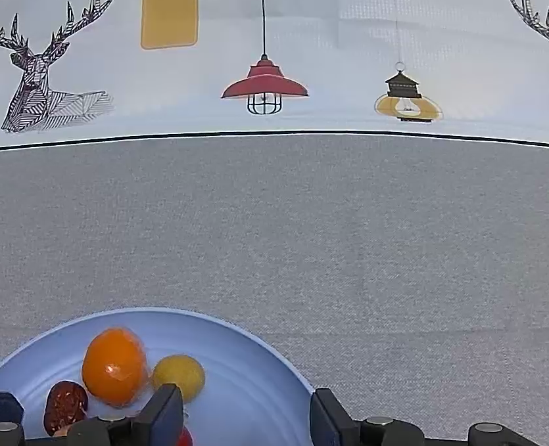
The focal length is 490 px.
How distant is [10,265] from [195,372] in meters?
0.179

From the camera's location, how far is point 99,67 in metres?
0.486

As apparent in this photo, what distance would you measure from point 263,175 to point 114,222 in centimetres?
12.0

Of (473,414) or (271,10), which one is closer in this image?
(473,414)

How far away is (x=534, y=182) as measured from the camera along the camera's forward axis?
38.2 centimetres

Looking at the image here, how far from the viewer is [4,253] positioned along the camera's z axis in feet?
1.085

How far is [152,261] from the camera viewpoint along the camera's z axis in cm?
32.3

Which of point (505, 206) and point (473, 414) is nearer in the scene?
point (473, 414)

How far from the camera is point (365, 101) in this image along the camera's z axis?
463mm

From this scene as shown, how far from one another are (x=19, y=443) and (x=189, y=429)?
16.3cm

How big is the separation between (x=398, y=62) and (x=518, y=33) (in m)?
0.152

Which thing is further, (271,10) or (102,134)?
(271,10)

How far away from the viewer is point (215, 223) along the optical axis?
34.9 centimetres

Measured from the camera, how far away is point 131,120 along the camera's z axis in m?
0.452

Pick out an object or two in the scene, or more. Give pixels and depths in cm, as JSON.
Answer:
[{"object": "light blue plate", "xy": [252, 355], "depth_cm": 24.4}]

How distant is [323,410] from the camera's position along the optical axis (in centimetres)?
12.1

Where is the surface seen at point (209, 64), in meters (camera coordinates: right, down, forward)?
(-0.064, -0.163, 0.481)

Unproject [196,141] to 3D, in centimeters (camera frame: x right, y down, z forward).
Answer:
(-6.7, -7.2, 42.5)
